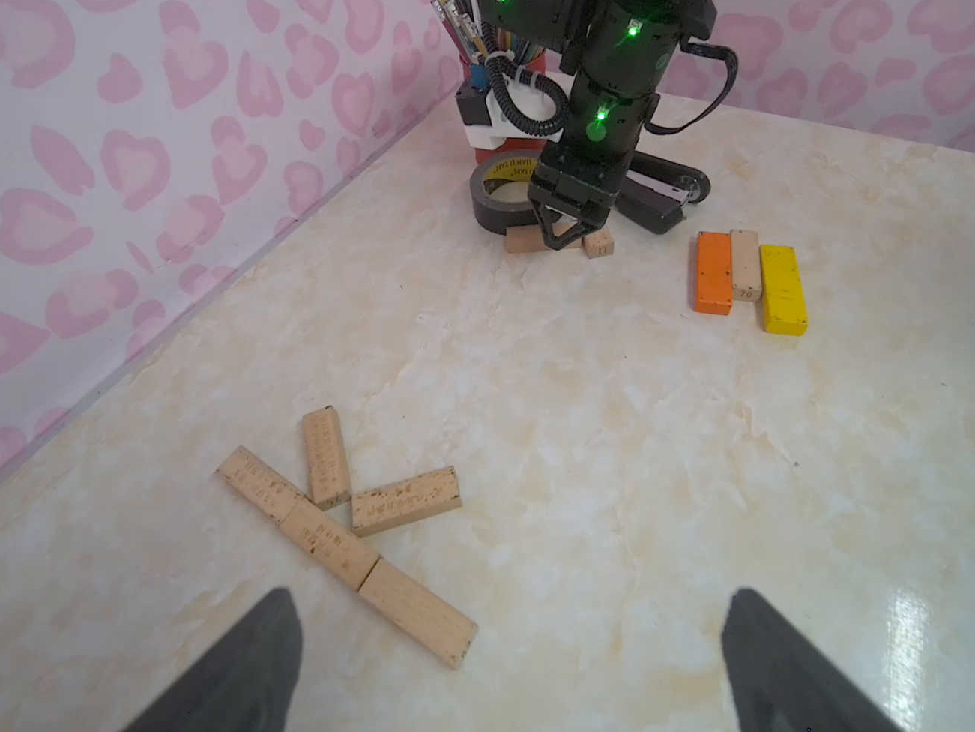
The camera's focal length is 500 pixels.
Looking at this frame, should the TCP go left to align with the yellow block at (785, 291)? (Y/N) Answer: N
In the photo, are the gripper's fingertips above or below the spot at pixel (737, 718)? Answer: above
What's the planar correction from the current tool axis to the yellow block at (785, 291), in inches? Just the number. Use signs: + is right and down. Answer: [9.3, 3.2]
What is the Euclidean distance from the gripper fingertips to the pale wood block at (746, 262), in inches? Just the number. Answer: 17.0
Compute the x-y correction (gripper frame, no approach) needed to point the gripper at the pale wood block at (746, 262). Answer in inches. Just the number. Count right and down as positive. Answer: [8.4, 2.7]
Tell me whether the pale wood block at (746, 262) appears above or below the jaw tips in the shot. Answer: above
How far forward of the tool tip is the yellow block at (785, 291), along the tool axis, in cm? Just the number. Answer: 33.7
